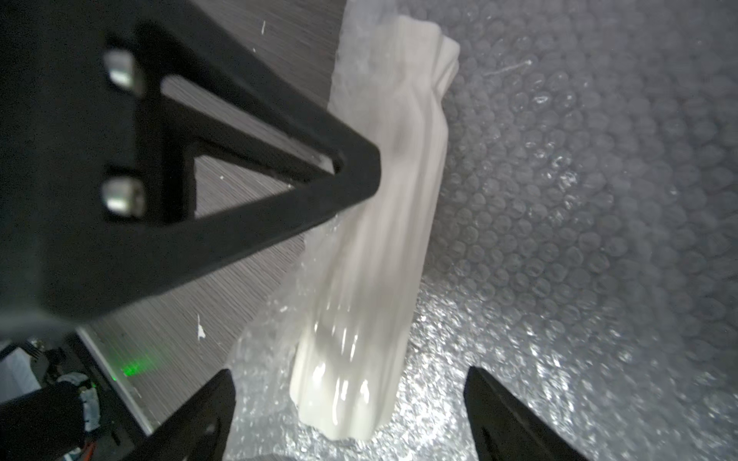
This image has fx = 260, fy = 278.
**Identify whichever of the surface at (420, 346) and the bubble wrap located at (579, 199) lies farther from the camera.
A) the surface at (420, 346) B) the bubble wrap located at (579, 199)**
A

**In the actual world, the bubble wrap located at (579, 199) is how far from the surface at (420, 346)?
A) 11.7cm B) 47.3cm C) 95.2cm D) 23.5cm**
A

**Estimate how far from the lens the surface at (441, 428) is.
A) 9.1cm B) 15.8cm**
B

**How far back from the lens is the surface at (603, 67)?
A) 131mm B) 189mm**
A

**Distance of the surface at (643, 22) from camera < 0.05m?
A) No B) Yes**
A

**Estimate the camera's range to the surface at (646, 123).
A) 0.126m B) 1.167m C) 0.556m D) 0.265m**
A

